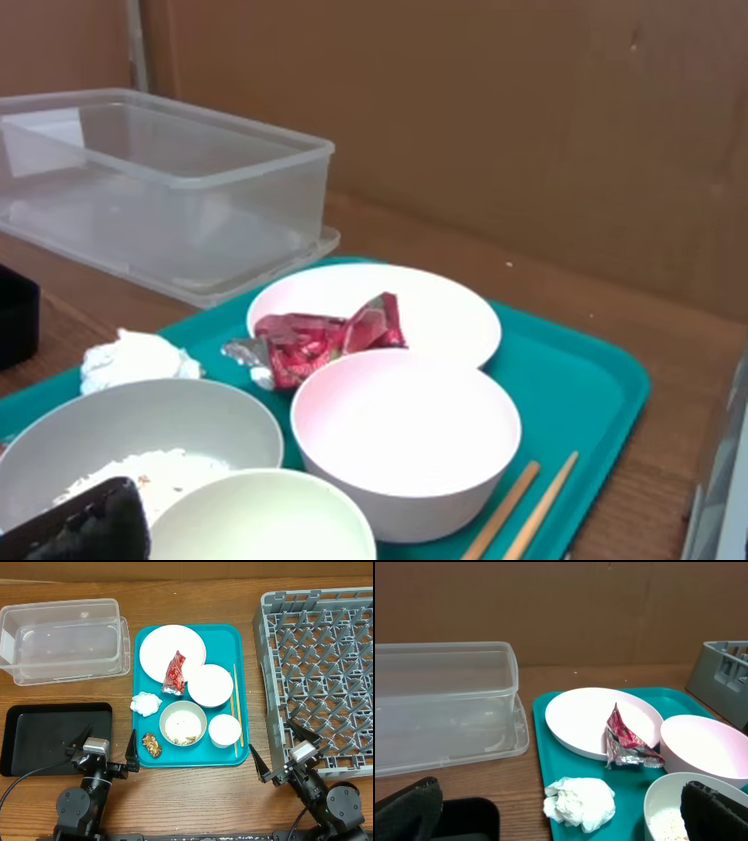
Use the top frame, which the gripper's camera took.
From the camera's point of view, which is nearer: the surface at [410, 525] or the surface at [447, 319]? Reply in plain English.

The surface at [410, 525], by the look of it.

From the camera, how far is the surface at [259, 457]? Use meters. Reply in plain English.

0.333 m or so.

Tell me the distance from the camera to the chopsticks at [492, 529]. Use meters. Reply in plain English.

About 0.316 m.

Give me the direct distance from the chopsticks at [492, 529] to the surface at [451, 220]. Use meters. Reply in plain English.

0.456 m

